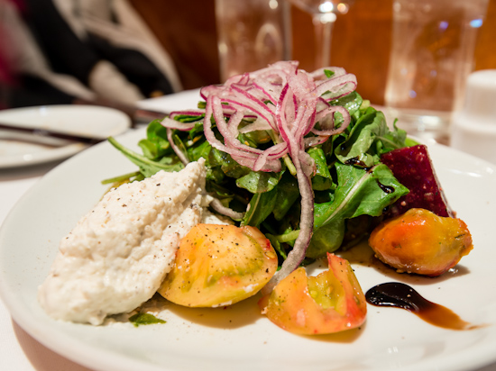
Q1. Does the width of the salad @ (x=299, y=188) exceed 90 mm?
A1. Yes.

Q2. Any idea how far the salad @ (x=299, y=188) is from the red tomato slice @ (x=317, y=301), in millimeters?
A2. 49 mm.

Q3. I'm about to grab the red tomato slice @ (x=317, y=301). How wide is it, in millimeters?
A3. 35 mm.

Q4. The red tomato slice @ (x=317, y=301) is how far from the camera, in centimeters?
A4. 22.4 cm.

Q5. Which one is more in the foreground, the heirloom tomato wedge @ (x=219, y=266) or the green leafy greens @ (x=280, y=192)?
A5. The heirloom tomato wedge.

